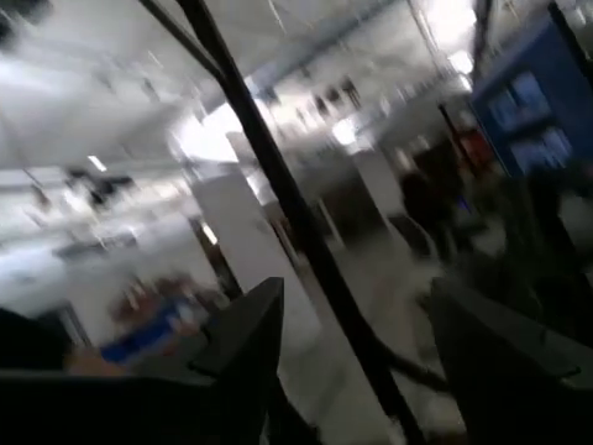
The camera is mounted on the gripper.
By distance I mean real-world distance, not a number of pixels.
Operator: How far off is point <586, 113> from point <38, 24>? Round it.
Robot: Estimated: 2.9 metres.
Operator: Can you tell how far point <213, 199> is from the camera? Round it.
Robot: Somewhere near 4.6 metres.
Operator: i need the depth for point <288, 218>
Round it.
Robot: 0.7 metres or so.
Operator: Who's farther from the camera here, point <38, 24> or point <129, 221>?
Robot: Probably point <129, 221>.
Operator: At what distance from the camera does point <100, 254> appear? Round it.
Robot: It's 4.8 metres away.
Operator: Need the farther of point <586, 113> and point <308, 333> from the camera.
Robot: Point <308, 333> is further.
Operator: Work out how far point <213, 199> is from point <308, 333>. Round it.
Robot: Somewhere around 1.8 metres.
